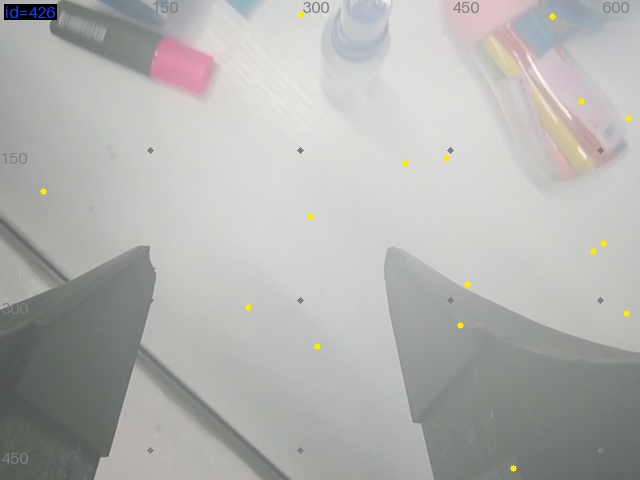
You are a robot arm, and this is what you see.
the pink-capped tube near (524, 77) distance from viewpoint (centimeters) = 23.9
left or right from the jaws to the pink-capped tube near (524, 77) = right
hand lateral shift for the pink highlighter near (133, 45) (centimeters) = 8.6 to the left
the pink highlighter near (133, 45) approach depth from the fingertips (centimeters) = 16.5
